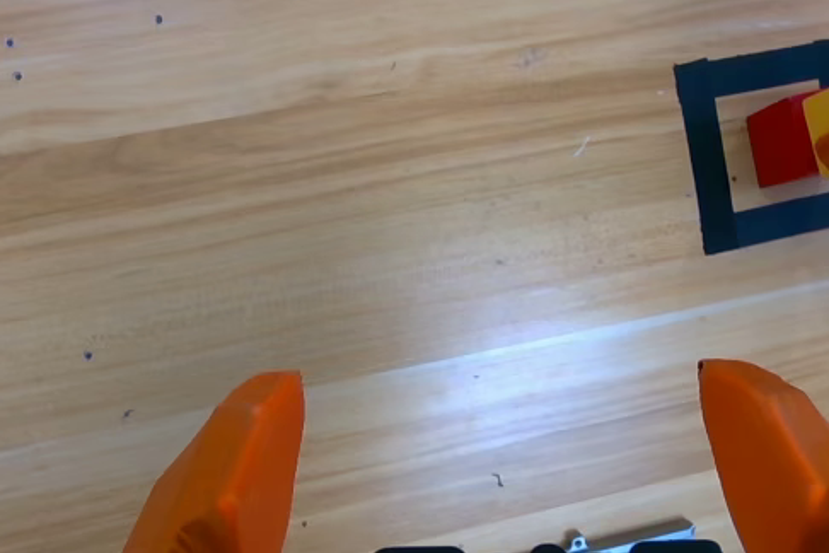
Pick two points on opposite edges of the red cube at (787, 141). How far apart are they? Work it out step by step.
Actual span ≈ 3.9 cm
Edge pixels: (780, 102), (795, 179)
Apparent span = √((795 − 780)² + (179 − 102)²) = 78 px
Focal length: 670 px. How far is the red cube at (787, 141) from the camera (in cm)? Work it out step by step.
Depth = focal length × actual span / apparent span = 670 × 3.9 / 78 = 33.5 cm
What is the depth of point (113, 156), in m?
0.324
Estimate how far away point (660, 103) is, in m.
0.357
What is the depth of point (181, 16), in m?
0.324
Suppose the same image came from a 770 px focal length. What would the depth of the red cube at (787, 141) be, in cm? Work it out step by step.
Depth = focal length × actual span / apparent span = 770 × 3.9 / 78 = 38.5 cm
